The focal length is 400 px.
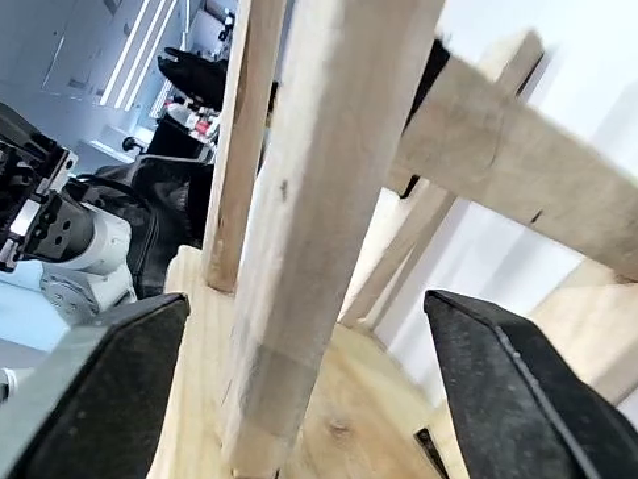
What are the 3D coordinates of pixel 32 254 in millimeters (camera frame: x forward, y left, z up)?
(262, 198, -10)

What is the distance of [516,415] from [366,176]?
0.05 metres

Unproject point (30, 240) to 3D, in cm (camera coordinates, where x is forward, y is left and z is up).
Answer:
(25.5, 19.2, 0.0)

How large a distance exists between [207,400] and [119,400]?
6.9 cm

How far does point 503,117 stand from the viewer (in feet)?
0.38

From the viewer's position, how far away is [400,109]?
77 mm

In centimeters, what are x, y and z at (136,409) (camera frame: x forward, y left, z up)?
(7.0, 3.4, -3.2)

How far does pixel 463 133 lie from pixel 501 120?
0.036ft

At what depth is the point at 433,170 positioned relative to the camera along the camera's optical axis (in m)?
0.12

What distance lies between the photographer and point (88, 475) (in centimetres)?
5.5

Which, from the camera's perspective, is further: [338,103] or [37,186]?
[37,186]

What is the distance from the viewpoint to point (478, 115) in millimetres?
115

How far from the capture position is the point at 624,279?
151 mm

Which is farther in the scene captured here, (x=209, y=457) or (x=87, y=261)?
(x=87, y=261)

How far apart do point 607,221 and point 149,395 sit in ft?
0.47

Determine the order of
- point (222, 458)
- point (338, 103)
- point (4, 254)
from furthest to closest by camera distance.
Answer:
point (4, 254) → point (222, 458) → point (338, 103)

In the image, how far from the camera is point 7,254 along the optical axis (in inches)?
9.65

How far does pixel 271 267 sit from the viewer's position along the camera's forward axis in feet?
0.28

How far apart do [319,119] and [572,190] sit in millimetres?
94

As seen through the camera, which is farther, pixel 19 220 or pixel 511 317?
pixel 19 220

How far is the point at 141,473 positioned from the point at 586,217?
14.3 centimetres

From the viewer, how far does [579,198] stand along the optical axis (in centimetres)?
13.1

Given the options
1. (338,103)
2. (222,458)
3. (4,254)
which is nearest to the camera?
(338,103)
